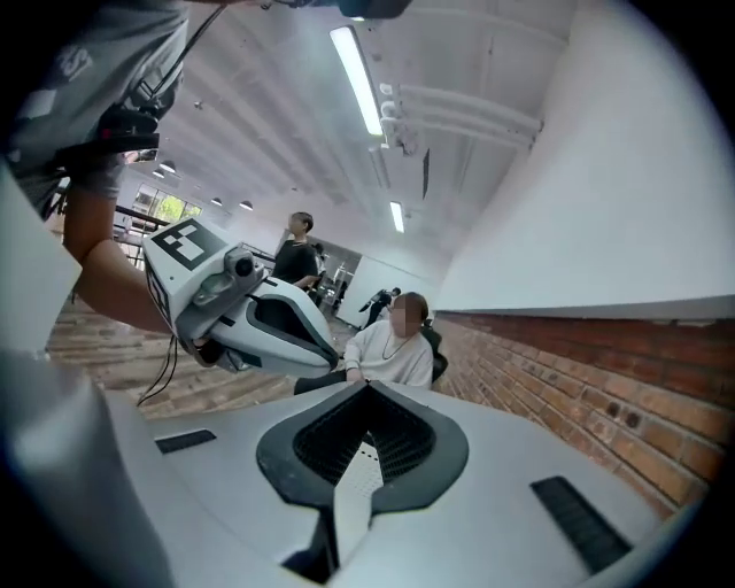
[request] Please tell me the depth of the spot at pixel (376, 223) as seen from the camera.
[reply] approximately 184.8 in
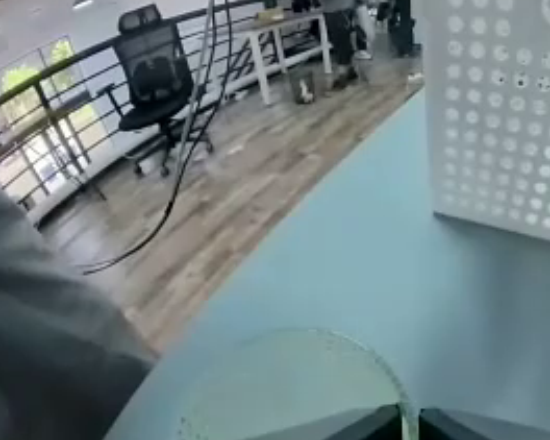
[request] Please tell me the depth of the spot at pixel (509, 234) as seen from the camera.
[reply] approximately 8.6 in
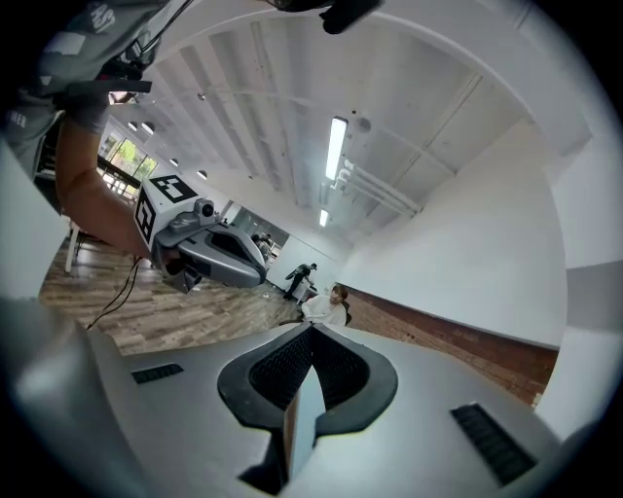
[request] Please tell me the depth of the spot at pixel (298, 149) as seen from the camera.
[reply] approximately 110.3 in
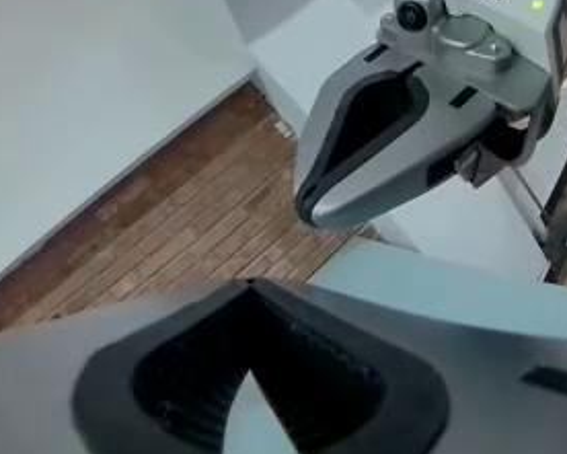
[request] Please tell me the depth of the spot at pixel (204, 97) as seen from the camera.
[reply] approximately 33.2 in
